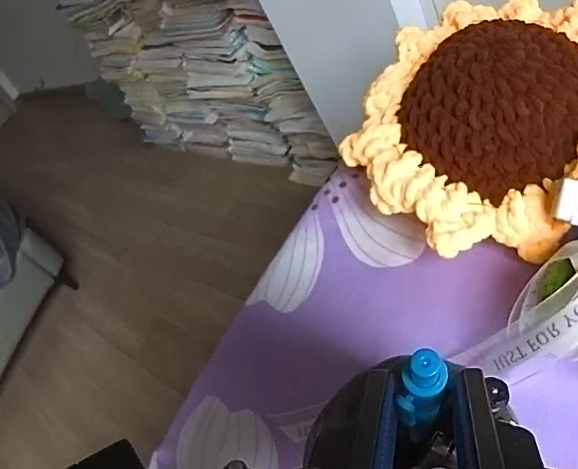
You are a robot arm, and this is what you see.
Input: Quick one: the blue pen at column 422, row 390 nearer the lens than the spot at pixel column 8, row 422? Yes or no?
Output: Yes
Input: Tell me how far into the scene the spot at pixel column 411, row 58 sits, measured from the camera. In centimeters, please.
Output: Around 35.7 cm.
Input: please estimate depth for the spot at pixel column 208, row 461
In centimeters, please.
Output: Maybe 29.9 cm.
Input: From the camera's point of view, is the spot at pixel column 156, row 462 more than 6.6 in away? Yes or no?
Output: Yes
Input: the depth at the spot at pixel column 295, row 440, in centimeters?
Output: Its depth is about 28.1 cm.
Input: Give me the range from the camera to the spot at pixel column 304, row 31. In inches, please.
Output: Around 29.6 in.
